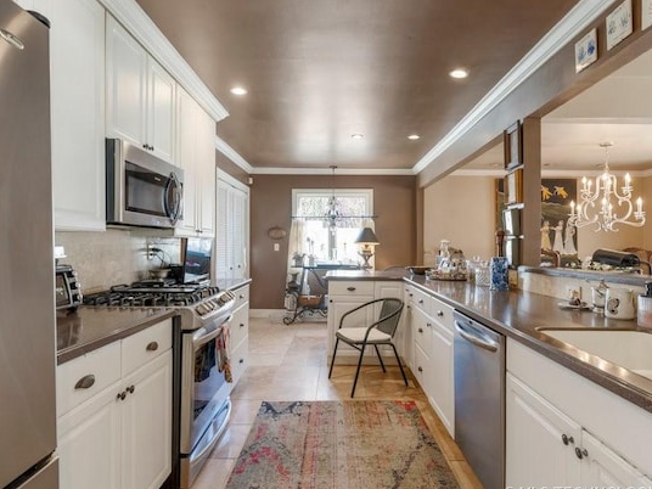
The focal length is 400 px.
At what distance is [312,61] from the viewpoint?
8.91ft

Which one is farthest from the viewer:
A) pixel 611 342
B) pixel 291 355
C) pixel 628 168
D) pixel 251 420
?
pixel 628 168

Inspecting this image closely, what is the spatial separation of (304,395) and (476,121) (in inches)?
115

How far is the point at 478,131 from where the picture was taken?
12.2 feet

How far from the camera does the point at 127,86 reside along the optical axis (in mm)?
2173

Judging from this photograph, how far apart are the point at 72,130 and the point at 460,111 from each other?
3152mm

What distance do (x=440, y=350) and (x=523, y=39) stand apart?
6.43 feet

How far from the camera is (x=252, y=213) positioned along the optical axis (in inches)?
266

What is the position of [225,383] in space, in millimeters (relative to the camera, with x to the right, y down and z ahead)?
(-637, 888, 2551)

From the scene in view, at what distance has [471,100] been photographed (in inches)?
134

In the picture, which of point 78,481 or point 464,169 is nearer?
point 78,481

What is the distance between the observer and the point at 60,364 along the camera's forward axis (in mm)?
1149

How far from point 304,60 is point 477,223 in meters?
5.07

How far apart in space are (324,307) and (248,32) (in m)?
4.67

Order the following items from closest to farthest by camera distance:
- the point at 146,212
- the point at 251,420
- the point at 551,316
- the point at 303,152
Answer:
1. the point at 551,316
2. the point at 146,212
3. the point at 251,420
4. the point at 303,152

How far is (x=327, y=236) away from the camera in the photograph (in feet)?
22.7

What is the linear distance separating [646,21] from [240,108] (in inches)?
118

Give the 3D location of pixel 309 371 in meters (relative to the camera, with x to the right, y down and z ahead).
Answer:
(-0.15, 1.20, 3.76)

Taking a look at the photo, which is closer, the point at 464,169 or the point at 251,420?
the point at 251,420

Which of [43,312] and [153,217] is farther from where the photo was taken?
[153,217]

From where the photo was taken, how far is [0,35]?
86cm

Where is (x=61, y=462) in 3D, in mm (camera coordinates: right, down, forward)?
(-767, 635, 1175)

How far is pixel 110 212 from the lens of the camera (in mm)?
1989
